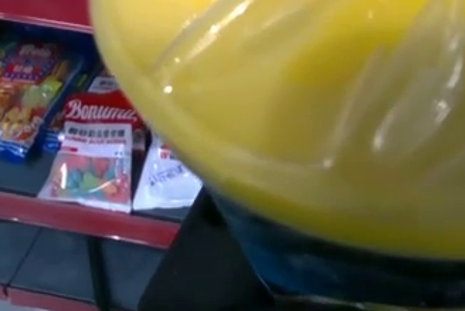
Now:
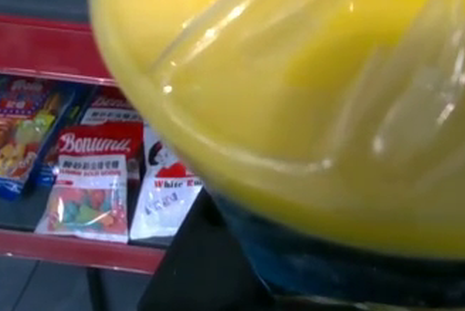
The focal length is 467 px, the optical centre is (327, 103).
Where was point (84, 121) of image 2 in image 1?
[91, 89]
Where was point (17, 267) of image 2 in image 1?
[20, 233]
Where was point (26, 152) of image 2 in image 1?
[31, 117]
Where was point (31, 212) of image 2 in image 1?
[35, 177]
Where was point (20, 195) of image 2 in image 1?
[24, 159]
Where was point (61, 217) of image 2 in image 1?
[64, 184]
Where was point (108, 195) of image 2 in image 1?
[112, 163]
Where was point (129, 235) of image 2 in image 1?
[132, 205]
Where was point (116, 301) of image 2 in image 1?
[116, 274]
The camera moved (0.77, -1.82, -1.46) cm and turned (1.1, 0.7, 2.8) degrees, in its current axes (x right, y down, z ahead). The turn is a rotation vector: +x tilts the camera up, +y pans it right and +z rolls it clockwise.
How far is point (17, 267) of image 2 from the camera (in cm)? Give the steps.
In image 1: (20, 233)
Lens distortion: small
Without the rotation = (20, 233) rotated by (-1.1, -0.7, -2.8) degrees = (17, 259)
Shift in y = 259 - 267 = -8 px, too small to triangulate
Estimated depth ≈ 100.9 cm
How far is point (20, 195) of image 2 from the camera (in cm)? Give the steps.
In image 1: (24, 159)
Lens distortion: small
Without the rotation = (24, 159) rotated by (-1.1, -0.7, -2.8) degrees = (18, 184)
Shift in y = 184 - 195 = -11 px
Pixels from centre = 184 - 103 = 81 px
Depth = (focal length × move down - pixels from centre × move ahead) / shift = (467 × (-1.82) - 81 × (-1.46)) / (-11) = (-849.94 - (-118.26)) / (-11) = -731.68 / (-11) = 66.5 cm
